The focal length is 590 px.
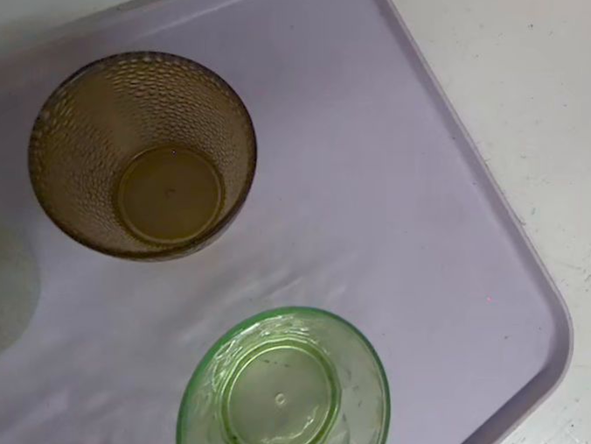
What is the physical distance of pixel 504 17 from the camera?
35.3 cm

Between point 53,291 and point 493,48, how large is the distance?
257mm

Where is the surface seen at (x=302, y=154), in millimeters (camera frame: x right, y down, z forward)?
(6, -34, 329)

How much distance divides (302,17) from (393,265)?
13.9 centimetres

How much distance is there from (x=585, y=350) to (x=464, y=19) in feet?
0.670

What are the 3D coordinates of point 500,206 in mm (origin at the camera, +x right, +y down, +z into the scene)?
(116, -8, 325)

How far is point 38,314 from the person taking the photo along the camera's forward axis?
31.1cm

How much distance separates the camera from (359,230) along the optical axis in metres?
0.325

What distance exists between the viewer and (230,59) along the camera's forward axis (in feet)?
1.087

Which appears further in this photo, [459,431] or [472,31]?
[472,31]

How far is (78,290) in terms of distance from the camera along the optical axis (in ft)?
1.030

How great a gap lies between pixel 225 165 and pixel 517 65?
184 millimetres

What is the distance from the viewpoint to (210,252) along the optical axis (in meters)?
0.319

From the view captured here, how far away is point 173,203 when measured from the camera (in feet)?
1.049

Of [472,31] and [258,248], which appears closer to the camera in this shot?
[258,248]

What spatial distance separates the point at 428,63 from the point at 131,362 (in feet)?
0.661

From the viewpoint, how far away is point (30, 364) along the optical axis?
0.308 meters

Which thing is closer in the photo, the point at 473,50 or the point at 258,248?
the point at 258,248

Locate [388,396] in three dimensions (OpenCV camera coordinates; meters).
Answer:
(0.037, 0.063, 0.237)

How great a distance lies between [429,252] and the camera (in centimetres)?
32.5

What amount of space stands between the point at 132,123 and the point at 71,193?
0.043 meters
